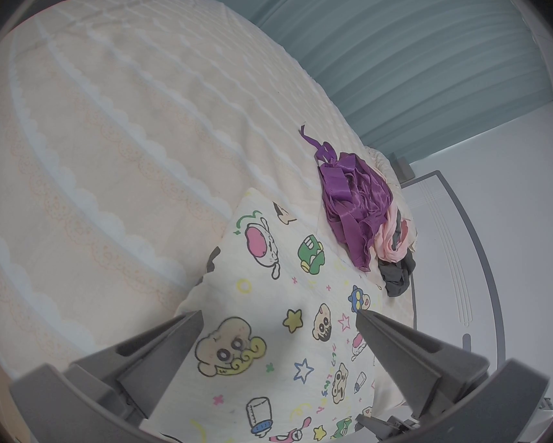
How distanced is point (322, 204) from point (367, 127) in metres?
1.40

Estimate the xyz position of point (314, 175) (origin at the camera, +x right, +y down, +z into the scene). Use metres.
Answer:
(0.074, -0.089, 0.315)

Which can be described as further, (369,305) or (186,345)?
(369,305)

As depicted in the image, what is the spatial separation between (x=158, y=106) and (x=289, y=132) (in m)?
0.24

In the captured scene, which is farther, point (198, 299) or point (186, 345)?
point (198, 299)

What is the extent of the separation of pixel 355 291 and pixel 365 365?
123mm

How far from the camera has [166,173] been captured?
133mm

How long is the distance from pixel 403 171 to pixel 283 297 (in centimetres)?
163.2

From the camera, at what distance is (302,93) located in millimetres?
521

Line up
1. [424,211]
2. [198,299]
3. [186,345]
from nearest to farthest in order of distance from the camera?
[186,345], [198,299], [424,211]

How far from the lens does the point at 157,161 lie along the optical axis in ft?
0.42

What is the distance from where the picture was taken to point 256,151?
224mm

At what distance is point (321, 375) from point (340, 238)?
0.716ft

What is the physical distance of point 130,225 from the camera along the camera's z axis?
0.324 ft

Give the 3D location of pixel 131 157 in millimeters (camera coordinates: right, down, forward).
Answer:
(-124, -57, 113)

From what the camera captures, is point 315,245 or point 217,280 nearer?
point 217,280

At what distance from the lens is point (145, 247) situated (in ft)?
0.34

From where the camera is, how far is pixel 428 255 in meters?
0.74

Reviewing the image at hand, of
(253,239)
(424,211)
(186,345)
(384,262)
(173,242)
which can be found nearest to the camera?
(186,345)

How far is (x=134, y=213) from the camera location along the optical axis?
10.4 cm

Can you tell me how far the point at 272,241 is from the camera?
0.16 meters

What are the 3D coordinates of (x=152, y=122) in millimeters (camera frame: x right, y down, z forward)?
(-126, -103, 134)

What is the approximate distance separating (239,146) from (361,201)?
24.5cm
